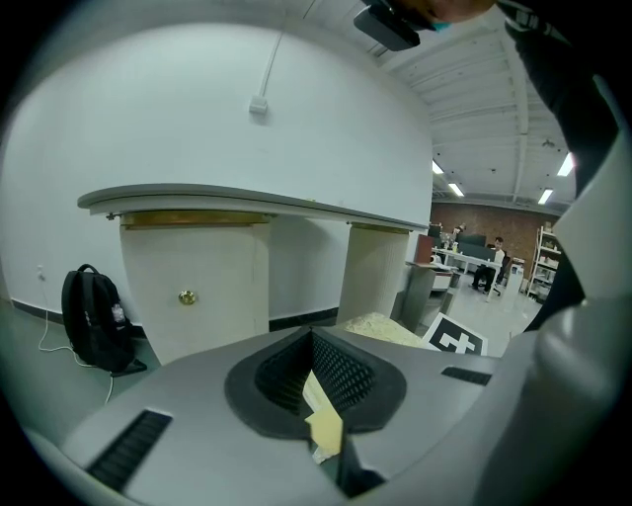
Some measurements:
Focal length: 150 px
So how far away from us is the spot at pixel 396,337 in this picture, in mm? 357
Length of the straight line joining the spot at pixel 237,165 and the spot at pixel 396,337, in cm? 92
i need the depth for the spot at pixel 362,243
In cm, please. 61
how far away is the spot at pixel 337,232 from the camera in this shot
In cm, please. 95
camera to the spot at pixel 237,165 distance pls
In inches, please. 24
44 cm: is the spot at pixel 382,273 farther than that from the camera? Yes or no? yes
